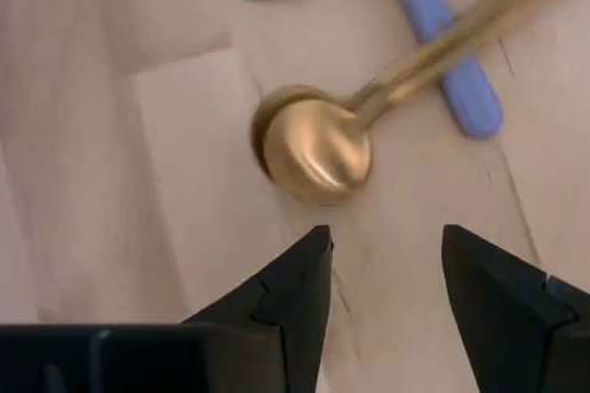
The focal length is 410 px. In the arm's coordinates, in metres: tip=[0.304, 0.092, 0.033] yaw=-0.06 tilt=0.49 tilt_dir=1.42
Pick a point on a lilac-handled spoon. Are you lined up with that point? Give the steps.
Lilac-handled spoon: pixel (471, 98)
Going straight down, the gripper lands at: (376, 234)
Gap right in the image ≈ 0.037 m
Gap up in the image ≈ 0.052 m
Image right, in the arm's axes = (cos(yaw), sin(yaw)) = (cos(-0.06), sin(-0.06)) = (0.998, -0.060)
Image up, in the arm's axes = (-sin(yaw), cos(yaw)) = (0.060, 0.998)
Move = gap right × image right + gap up × image up = 0.037 × (0.998, -0.060) + 0.052 × (0.060, 0.998) = (0.040, 0.050) m
Goal = tip + move = (0.304, 0.092) + (0.040, 0.050) = (0.344, 0.142) m
Length of the move = √(0.040² + 0.050²) = 0.064 m
Lined up (within 0.02 m)? 0.064 ≥ 0.02, so no
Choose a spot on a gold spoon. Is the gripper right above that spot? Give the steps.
Gold spoon: pixel (314, 158)
Going straight down, the gripper lands at: (376, 234)
Gap right in the image ≈ -0.023 m
Gap up in the image ≈ 0.026 m
Image right, in the arm's axes = (cos(yaw), sin(yaw)) = (cos(-0.06), sin(-0.06)) = (0.998, -0.060)
Image up, in the arm's axes = (-sin(yaw), cos(yaw)) = (0.060, 0.998)
Move = gap right × image right + gap up × image up = -0.023 × (0.998, -0.060) + 0.026 × (0.060, 0.998) = (-0.021, 0.027) m
Goal = tip + move = (0.304, 0.092) + (-0.021, 0.027) = (0.283, 0.119) m
Length of the move = √((-0.021)² + 0.027²) = 0.034 m
Lined up (within 0.02 m)? 0.034 ≥ 0.02, so no
